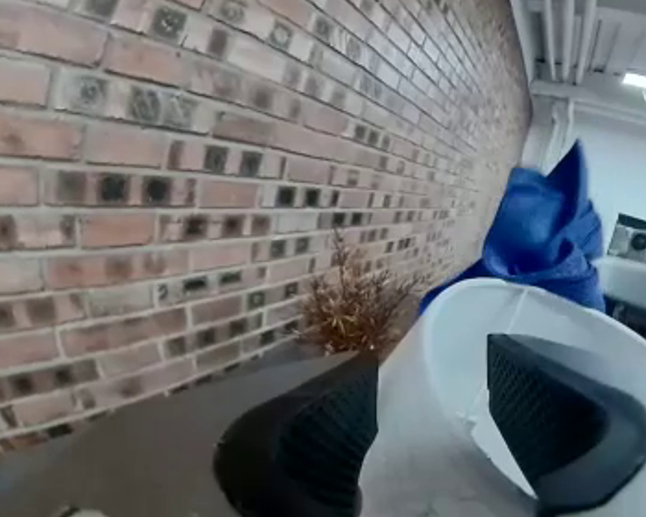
Work out how far pixel <645, 181> is from the camera's viewpoint. Round it. Spell it out.
one hundred sixty-one centimetres
Find the depth of pixel <209, 325>. Round it. Spell it out.
sixty-two centimetres
Is it pixel <312, 24> or pixel <440, 102> that's farther from the camera?
pixel <440, 102>
Can you tell me whether pixel <246, 60> or pixel <480, 54> is closer to the camera?
pixel <246, 60>
Work out how far pixel <462, 257> is from the camera's viewpoint. Round it. Spell it out.
one hundred eighty-nine centimetres
Measure how far pixel <209, 325> and pixel <440, 102> are from each other. Round it. Spell it out.
one hundred two centimetres
